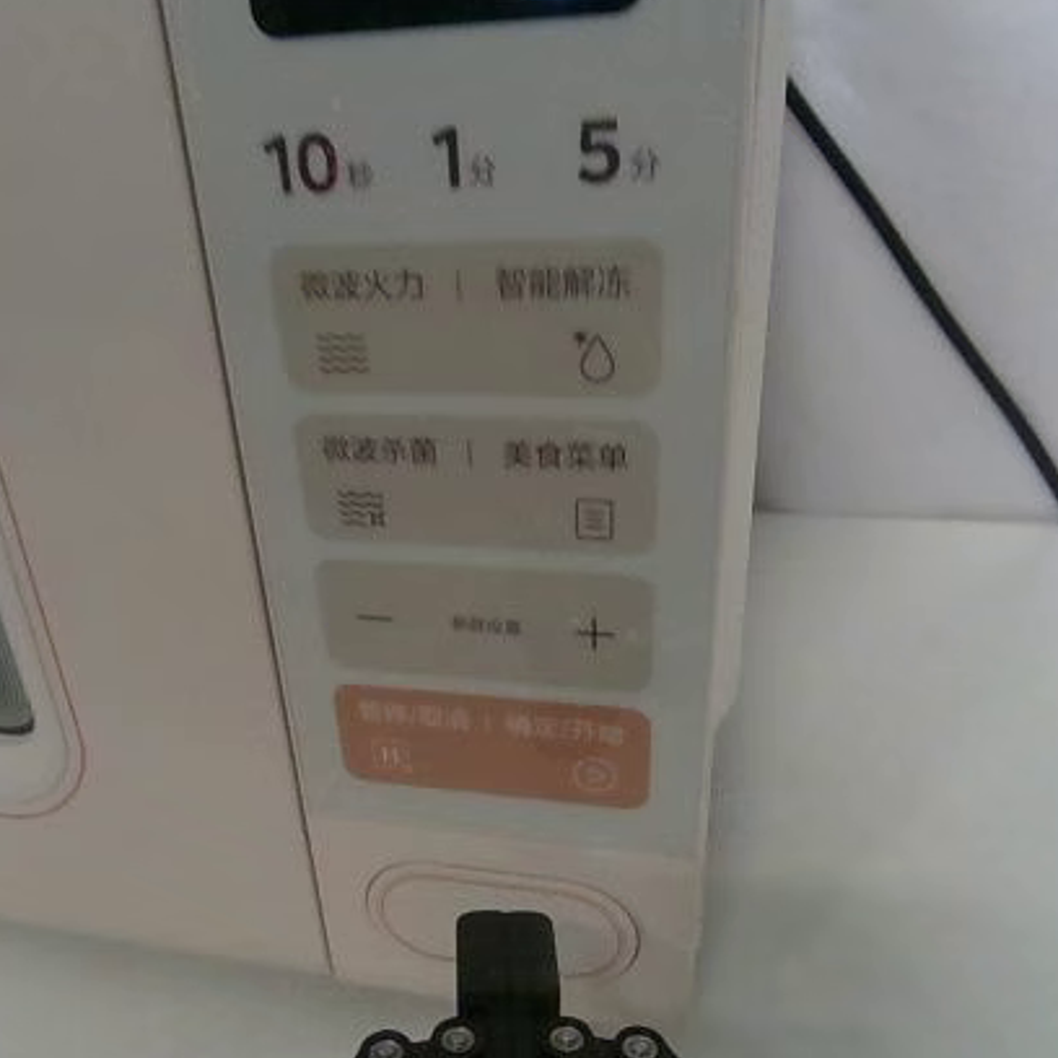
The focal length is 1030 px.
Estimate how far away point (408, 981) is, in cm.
22.9
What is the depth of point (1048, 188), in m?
0.376
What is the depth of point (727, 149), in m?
0.132
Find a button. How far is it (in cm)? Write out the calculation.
Position in the image: (571, 631)
Edges: (323, 617), (649, 634)
Size in the image = sqrt((649 - 323)**2 + (634 - 617)**2) = 326 px
True size ~ 5.8 cm
Distance from the camera = focal length * true size / size in the image = 1030 * 5.8 / 326 = 18.3 cm
